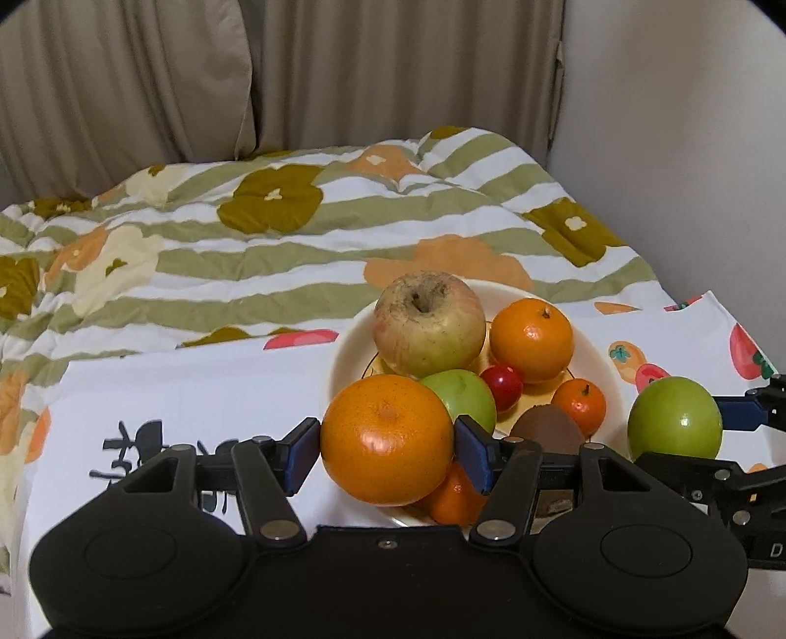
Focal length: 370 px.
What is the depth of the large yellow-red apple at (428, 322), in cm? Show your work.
True span: about 6.9 cm
Edges: (373, 336), (483, 310)
Apparent span = sqrt((483 - 373)^2 + (336 - 310)^2) = 113 px
Depth = focal length * true span / apparent span = 370 * 6.9 / 113 = 22.6 cm
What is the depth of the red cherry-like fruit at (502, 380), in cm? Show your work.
True span: about 2.8 cm
Edges: (495, 364), (514, 405)
Apparent span = sqrt((514 - 495)^2 + (405 - 364)^2) = 45 px
Depth = focal length * true span / apparent span = 370 * 2.8 / 45 = 23.0 cm
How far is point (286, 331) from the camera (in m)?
0.545
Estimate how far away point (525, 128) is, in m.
1.117
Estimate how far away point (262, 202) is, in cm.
76.3
